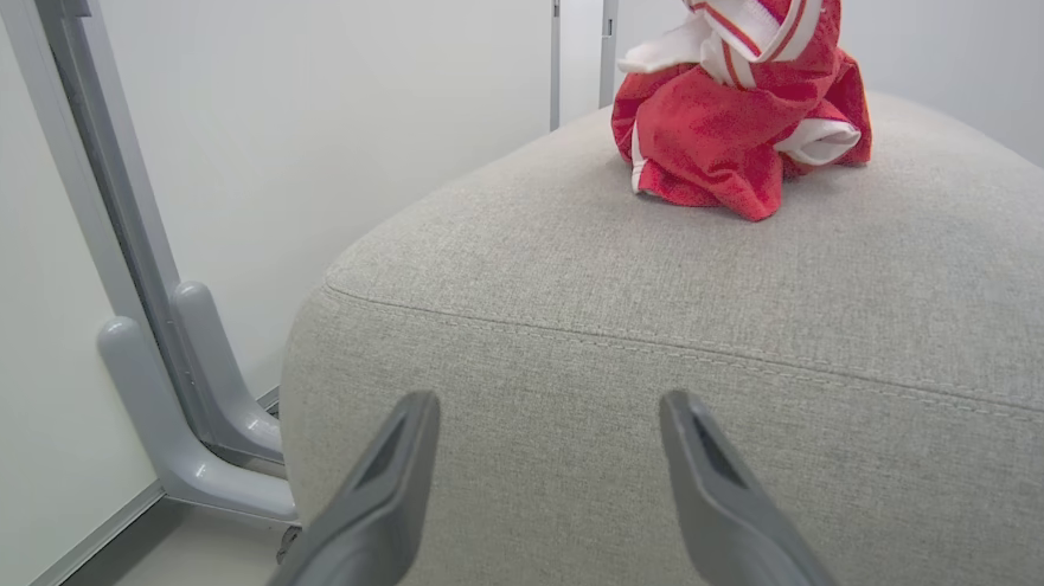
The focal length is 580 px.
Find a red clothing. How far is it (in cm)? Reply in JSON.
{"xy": [747, 111], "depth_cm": 30.5}
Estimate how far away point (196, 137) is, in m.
0.529
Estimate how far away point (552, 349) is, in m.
0.274
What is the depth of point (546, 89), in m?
1.373
